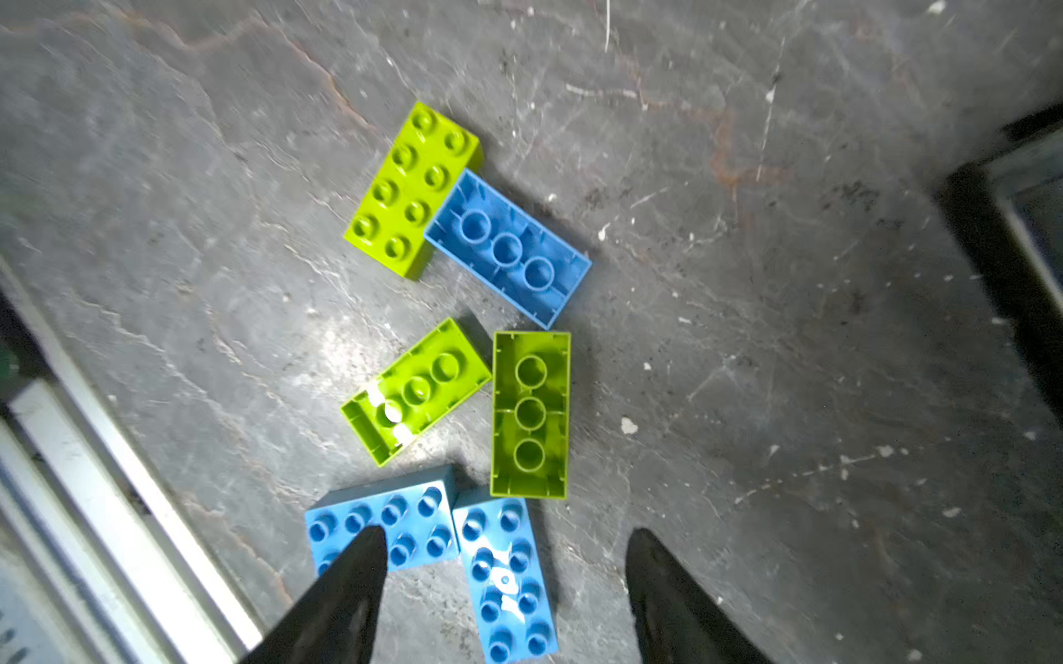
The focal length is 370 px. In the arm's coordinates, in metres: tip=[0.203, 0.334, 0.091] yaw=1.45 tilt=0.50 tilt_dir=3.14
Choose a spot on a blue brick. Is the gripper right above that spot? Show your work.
Blue brick: at (505, 580)
Spot straight below the gripper: (514, 465)
Error right in the picture ≈ -0.004 m
Error up in the picture ≈ -0.045 m
Picture right, in the arm's axes = (cos(yaw), sin(yaw)) = (cos(1.45), sin(1.45)) = (0.121, 0.993)
Picture up, in the arm's axes = (-sin(yaw), cos(yaw)) = (-0.993, 0.121)
Move = error right × picture right + error up × picture up = -0.004 × (0.121, 0.993) + (-0.045) × (-0.993, 0.121) = (0.044, -0.009) m
New position = tip + move = (0.203, 0.334) + (0.044, -0.009) = (0.247, 0.325) m
Distance to move = √(0.044² + (-0.009)²) = 0.045 m
Lined up (within 0.02 m)? 0.045 ≥ 0.02, so no
